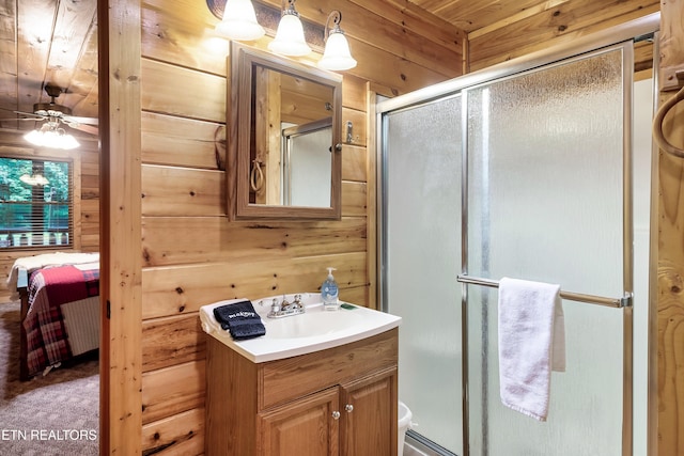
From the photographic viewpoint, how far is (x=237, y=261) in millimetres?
1494

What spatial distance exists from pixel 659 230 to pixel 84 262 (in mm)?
4095

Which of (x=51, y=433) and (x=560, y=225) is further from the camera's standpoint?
(x=51, y=433)

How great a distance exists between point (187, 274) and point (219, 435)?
57cm

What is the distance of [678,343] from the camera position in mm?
960

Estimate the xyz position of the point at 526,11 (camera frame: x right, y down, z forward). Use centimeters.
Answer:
(106, -125, 217)

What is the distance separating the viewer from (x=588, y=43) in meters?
1.26

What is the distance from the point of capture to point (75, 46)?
99.5 inches

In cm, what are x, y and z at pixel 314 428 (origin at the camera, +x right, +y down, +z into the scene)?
(-9, 65, 122)

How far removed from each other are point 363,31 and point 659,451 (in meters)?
2.01

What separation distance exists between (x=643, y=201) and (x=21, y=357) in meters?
3.77

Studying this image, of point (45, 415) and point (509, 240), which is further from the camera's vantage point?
point (45, 415)

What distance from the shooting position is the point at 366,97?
1959mm

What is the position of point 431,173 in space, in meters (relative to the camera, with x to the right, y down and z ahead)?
(0.44, -0.27, 1.84)

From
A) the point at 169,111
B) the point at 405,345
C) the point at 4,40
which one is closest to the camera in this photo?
the point at 169,111

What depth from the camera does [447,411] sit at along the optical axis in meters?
1.80

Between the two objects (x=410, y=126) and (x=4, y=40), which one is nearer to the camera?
(x=410, y=126)

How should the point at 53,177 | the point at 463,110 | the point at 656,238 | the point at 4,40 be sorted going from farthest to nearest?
1. the point at 53,177
2. the point at 4,40
3. the point at 463,110
4. the point at 656,238

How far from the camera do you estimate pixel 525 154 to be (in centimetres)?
150

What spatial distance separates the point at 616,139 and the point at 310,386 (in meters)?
1.29

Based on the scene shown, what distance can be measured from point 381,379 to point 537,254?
0.77 meters

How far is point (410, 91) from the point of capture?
7.14 ft

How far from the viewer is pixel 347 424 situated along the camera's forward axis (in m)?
1.31
